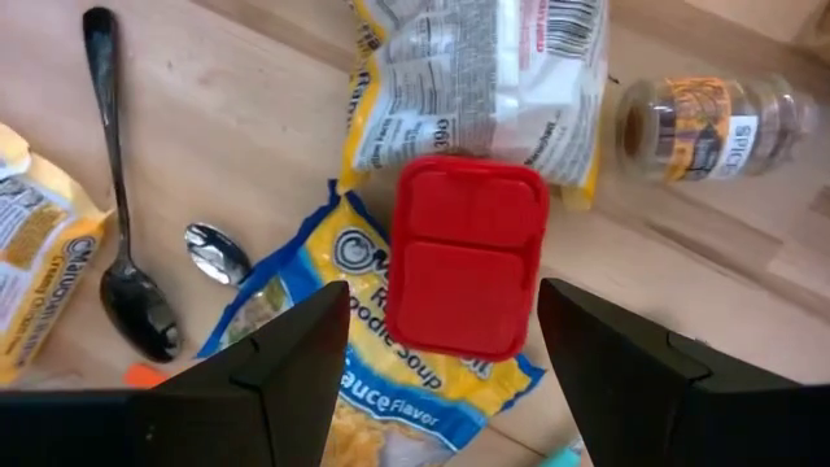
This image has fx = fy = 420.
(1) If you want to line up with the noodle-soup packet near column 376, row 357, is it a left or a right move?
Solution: left
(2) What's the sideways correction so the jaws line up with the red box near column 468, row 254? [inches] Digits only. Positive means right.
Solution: 0.3
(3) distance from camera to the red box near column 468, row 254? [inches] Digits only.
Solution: 5.3
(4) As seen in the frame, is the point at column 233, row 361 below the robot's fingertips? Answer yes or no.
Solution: yes
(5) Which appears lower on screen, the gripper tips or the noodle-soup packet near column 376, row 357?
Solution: the noodle-soup packet near column 376, row 357
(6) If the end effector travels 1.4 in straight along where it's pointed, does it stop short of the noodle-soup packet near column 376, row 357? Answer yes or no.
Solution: yes
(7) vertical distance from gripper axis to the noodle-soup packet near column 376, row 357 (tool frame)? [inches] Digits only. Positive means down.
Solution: 2.5
